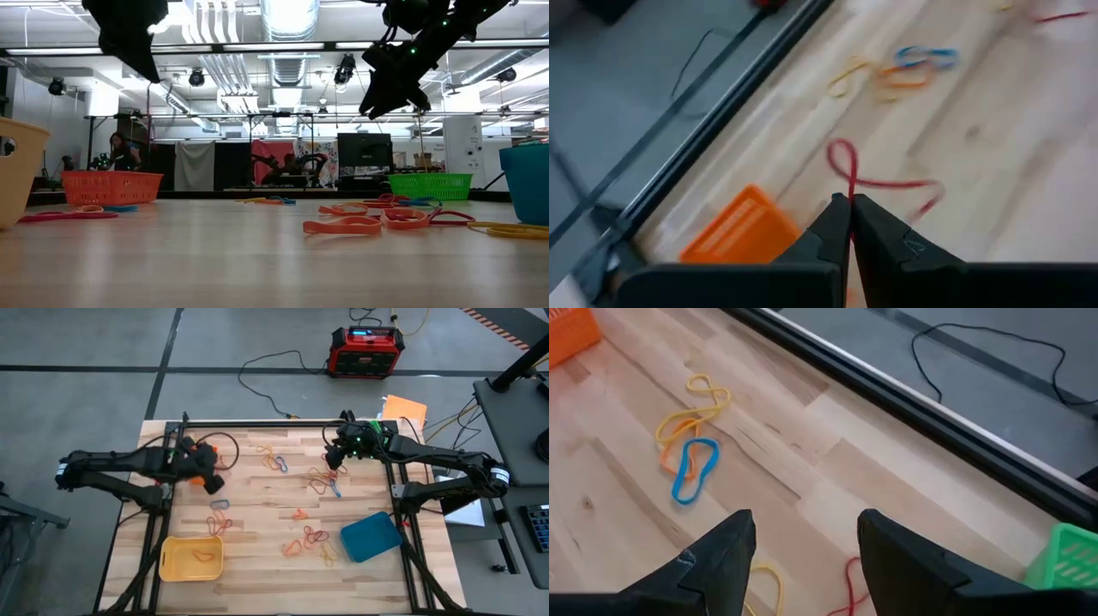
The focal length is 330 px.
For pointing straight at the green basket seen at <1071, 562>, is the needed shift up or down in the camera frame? down
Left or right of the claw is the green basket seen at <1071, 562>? right
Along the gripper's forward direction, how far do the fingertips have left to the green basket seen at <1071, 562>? 93 mm
